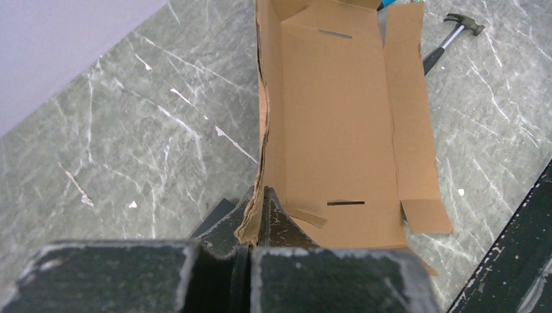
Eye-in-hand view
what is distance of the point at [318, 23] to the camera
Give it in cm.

42.8 cm

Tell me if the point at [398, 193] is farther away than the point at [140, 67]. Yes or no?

no

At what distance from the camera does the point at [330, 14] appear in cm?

43.7 cm

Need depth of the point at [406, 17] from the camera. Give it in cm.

43.8 cm

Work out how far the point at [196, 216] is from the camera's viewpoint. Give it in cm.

42.9 cm

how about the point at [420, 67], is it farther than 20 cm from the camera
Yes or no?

yes

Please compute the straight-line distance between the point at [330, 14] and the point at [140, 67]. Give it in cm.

35.0 cm

